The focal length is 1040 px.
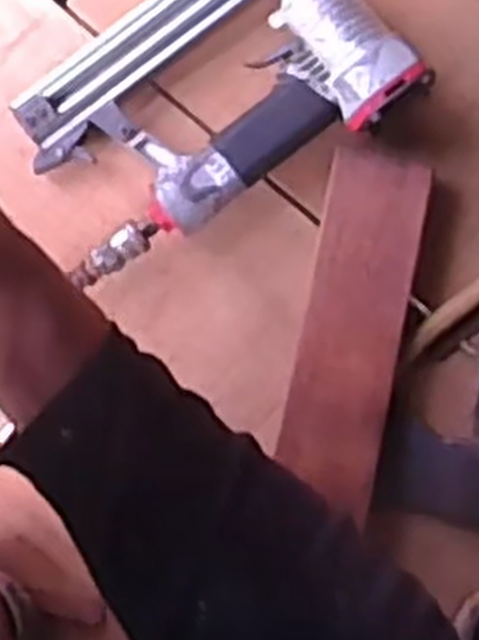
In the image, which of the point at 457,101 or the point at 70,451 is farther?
the point at 457,101

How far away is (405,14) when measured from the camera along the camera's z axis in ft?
2.292

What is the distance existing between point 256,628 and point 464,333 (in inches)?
13.34

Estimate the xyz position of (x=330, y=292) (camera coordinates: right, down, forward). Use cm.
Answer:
(5.8, -1.8, 66.4)

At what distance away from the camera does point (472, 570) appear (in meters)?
0.682

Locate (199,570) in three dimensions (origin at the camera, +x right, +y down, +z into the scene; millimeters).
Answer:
(-14, 88, 385)

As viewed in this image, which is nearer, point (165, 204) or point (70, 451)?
point (70, 451)

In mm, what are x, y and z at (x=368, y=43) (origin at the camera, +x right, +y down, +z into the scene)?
(81, -173, 636)

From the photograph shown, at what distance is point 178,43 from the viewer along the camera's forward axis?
680 mm

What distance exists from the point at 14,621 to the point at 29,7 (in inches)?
15.66

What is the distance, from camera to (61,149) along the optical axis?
682 mm

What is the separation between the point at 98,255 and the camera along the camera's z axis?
673 mm

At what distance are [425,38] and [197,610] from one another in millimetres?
452

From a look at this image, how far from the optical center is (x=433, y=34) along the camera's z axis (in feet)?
2.285

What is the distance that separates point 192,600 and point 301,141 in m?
0.357

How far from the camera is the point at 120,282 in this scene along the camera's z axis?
0.686m

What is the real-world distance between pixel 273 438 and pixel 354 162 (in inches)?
7.26

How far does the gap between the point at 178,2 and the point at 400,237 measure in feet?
0.704

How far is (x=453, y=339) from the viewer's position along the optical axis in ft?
2.231

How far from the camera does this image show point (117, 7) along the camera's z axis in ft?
2.291
